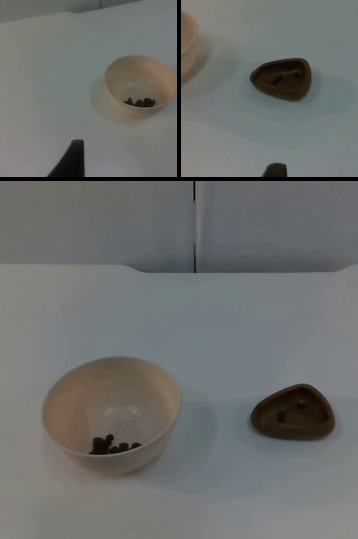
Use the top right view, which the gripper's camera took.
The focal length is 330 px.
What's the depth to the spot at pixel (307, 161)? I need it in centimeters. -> 43.2 cm
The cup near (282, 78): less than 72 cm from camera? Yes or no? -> yes
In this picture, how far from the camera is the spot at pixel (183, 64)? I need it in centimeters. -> 51.9 cm
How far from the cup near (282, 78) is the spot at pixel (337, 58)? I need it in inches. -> 4.0 in
